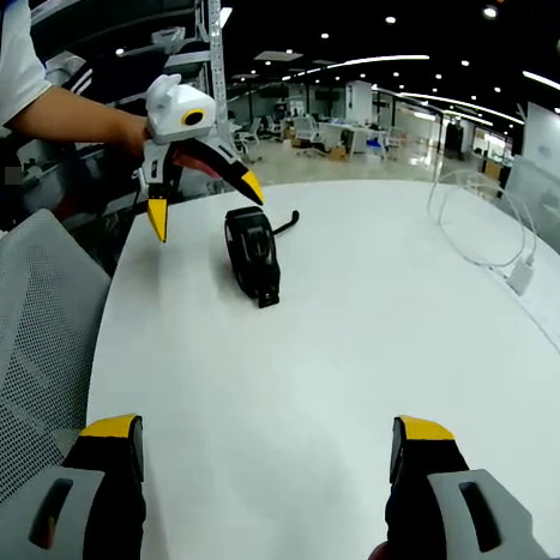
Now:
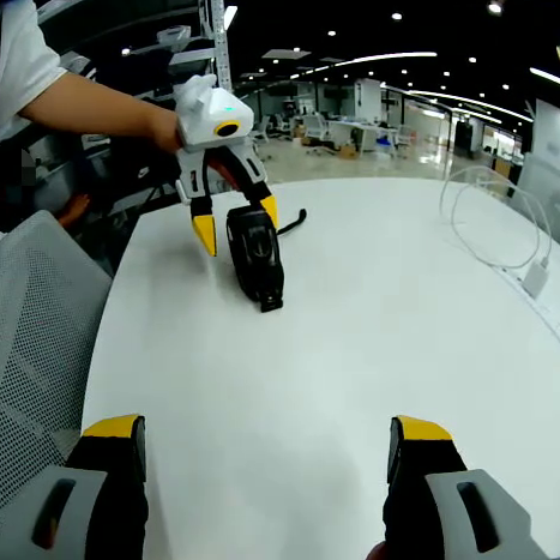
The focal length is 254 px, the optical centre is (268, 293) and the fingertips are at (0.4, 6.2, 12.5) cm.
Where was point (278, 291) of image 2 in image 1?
[274, 288]
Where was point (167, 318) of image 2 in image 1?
[165, 316]
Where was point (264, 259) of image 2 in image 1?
[262, 258]
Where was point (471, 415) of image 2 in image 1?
[462, 412]
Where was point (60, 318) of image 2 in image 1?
[60, 316]
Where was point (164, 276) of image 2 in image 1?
[164, 275]
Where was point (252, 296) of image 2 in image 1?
[250, 293]
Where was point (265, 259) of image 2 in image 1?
[263, 258]
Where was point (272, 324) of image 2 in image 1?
[268, 321]
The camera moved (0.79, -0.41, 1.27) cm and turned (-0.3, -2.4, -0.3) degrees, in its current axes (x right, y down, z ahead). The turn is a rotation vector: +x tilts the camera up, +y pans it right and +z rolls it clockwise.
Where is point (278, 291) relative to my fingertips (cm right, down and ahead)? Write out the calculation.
In image 1: (274, 288)
Lens distortion: small
Without the rotation = (274, 288) rotated by (0.3, 2.4, 0.3) degrees = (285, 287)
Disparity in x = 285 - 278 = 7 px, too small to triangulate
Depth ≈ 25.3 cm
Right of the camera = (x - centre x) · depth / focal length = (278 - 268) · 25.3 / 254 = 1.0 cm
Down from the camera = (y - centre y) · depth / focal length = (291 - 293) · 25.3 / 254 = -0.2 cm
Offset = (right, down, depth) - fingertips = (1.0, -0.2, 25.3) - (0.4, 6.2, 12.5) = (0.6, -6.4, 12.8) cm
Would the fingertips close on that exact spot? no
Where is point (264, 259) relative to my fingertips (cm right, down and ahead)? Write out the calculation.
In image 1: (262, 258)
Lens distortion: small
Without the rotation = (262, 258) rotated by (0.3, 2.4, 0.3) degrees = (273, 257)
Disparity in x = 273 - 264 = 9 px, too small to triangulate
Depth ≈ 24.0 cm
Right of the camera = (x - centre x) · depth / focal length = (264 - 268) · 24.0 / 254 = -0.4 cm
Down from the camera = (y - centre y) · depth / focal length = (259 - 293) · 24.0 / 254 = -3.2 cm
Offset = (right, down, depth) - fingertips = (-0.4, -3.2, 24.0) - (0.4, 6.2, 12.5) = (-0.8, -9.4, 11.5) cm
Would the fingertips close on that exact spot? no
